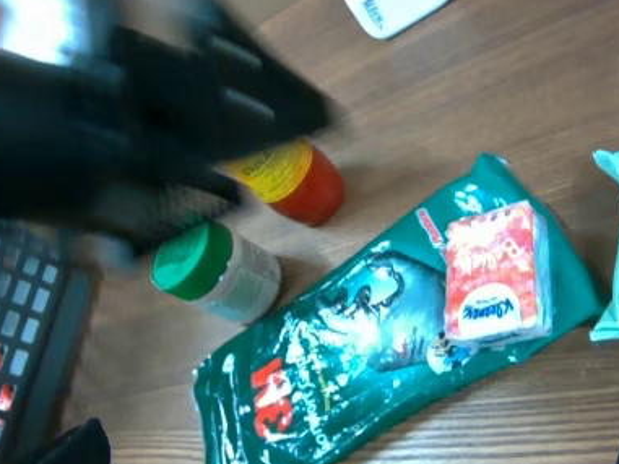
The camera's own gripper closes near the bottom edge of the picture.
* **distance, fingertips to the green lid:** 30.9 cm
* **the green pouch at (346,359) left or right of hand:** left
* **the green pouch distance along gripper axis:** 21.7 cm
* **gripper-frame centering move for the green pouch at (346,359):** left: 1.1 cm, then down: 13.3 cm
